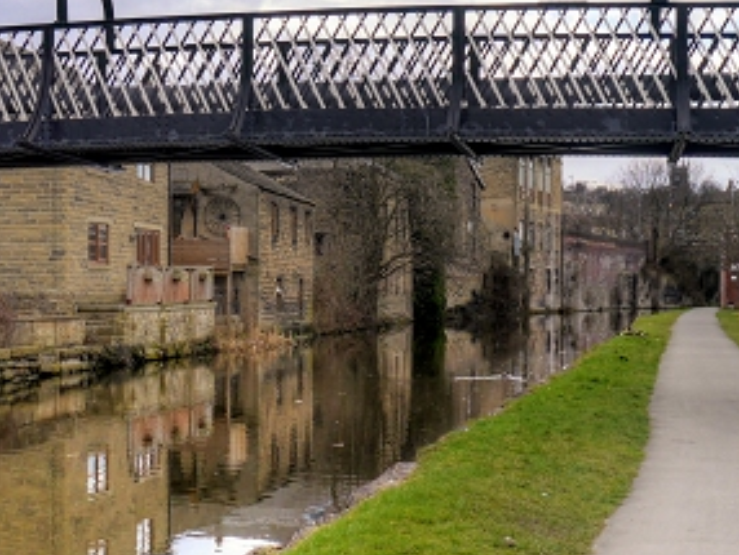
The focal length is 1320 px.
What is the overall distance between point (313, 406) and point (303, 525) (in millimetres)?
12381

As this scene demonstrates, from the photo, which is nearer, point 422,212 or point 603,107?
point 603,107

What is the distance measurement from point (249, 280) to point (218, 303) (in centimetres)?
178

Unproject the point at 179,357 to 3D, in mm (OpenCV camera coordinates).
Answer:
(-5526, 2332, 38116)

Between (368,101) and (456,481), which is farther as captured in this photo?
(368,101)

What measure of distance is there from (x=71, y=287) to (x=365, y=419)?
15592 millimetres

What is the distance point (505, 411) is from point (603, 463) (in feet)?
19.5

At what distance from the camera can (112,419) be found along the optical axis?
22.1m

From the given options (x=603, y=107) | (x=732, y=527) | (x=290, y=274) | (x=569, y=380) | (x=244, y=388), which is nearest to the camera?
(x=732, y=527)

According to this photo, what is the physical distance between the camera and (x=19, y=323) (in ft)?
101

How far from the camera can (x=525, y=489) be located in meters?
11.0

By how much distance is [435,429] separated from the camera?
20839mm

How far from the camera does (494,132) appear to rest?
17600 mm

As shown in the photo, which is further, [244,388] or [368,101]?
[244,388]

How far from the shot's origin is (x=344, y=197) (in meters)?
56.8

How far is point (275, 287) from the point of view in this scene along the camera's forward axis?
4941cm

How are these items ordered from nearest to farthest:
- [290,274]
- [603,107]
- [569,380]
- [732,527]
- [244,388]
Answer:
[732,527] → [603,107] → [569,380] → [244,388] → [290,274]

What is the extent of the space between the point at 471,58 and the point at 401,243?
41.1m

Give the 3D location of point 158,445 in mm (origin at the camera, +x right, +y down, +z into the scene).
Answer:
(-3050, 2432, 18927)

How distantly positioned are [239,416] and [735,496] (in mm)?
13154

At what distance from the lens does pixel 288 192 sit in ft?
171

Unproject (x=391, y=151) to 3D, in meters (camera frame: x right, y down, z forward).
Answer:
(0.31, -1.83, 19.16)

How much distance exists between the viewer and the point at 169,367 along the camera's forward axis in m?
35.2
